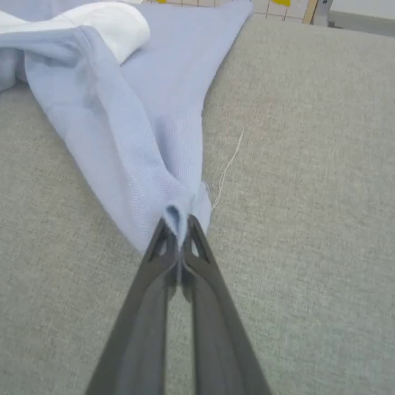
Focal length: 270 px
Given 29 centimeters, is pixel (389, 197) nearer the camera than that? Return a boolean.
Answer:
True
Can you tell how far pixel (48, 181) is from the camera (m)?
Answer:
0.199 meters.
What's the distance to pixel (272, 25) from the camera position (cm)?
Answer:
31.1 centimeters.
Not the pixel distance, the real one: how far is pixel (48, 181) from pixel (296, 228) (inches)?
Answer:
7.2 inches.
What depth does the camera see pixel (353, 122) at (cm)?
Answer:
23.4 centimeters.
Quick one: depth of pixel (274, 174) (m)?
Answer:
0.205 meters.
